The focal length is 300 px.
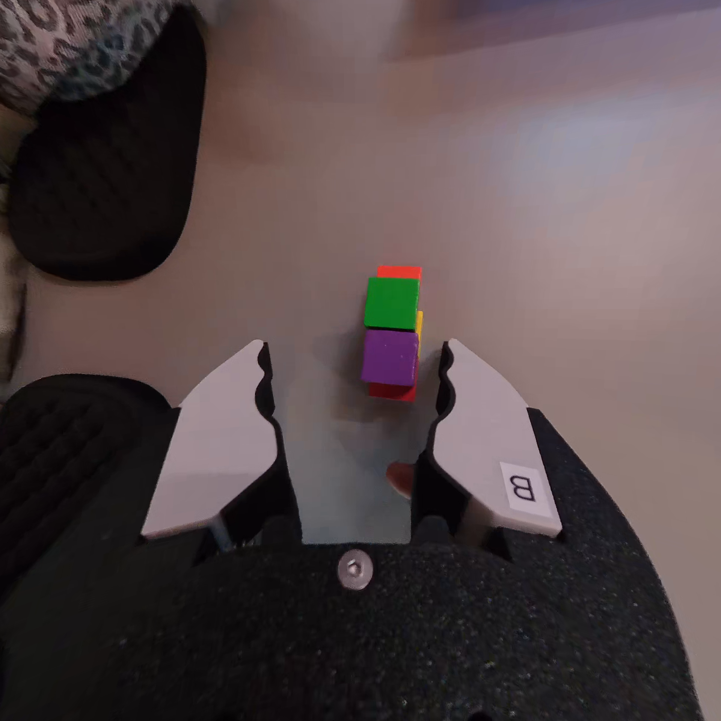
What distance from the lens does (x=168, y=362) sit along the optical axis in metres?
0.183

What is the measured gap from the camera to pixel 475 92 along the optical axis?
15.9cm

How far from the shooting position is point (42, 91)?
6.66 inches

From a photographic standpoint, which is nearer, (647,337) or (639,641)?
(639,641)

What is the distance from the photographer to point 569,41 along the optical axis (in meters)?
0.151

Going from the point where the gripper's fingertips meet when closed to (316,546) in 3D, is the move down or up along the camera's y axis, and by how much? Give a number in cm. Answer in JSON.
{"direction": "down", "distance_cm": 4.1}

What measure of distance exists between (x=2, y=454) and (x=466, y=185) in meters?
0.298

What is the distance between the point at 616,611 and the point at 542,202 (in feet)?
0.523

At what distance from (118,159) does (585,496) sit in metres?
0.274

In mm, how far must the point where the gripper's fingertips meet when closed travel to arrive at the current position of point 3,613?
237

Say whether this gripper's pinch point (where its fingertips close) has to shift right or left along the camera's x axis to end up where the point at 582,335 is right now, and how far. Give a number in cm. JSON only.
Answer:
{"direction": "right", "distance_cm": 10.3}

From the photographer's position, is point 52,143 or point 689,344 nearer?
point 689,344

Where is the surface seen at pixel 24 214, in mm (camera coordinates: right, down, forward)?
(-215, -94, 194)

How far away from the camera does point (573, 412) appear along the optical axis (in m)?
0.135

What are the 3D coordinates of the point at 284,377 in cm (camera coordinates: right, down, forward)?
(-4.2, 1.0, 16.6)

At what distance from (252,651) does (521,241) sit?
6.74 inches

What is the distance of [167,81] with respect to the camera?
0.185 metres

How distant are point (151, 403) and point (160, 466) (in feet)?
0.413

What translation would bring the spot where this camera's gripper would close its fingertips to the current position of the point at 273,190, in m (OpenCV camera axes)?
(-0.050, -0.092, 0.034)

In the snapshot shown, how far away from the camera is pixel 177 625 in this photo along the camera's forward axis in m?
0.043

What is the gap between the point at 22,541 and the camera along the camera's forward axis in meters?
0.165

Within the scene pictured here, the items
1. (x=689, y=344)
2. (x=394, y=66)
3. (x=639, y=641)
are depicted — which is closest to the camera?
(x=639, y=641)

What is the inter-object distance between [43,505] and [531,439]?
0.243 meters

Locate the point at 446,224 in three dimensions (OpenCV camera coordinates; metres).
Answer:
(0.044, -0.070, 0.155)

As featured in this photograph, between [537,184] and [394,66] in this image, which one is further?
[394,66]

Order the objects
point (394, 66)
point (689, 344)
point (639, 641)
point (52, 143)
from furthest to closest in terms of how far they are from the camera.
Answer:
1. point (52, 143)
2. point (394, 66)
3. point (689, 344)
4. point (639, 641)

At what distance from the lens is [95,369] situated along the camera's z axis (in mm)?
194
